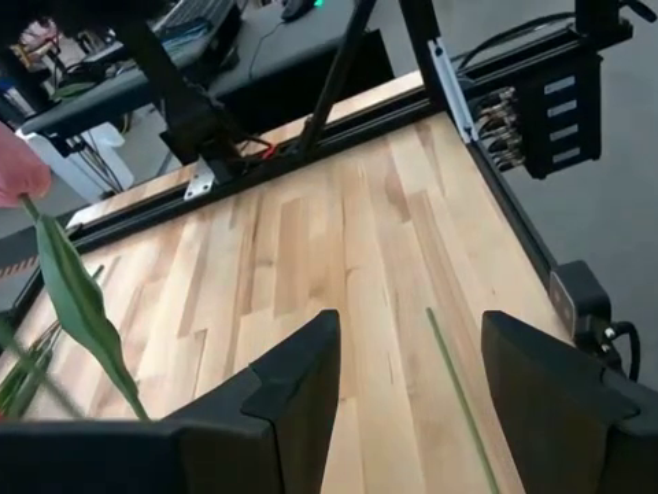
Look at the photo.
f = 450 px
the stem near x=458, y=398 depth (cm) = 34.2
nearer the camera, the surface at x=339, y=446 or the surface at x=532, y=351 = surface at x=532, y=351
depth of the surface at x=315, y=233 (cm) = 57.7
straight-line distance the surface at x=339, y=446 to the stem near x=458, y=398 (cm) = 10.4
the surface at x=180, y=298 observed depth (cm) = 60.3
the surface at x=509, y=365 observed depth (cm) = 8.6
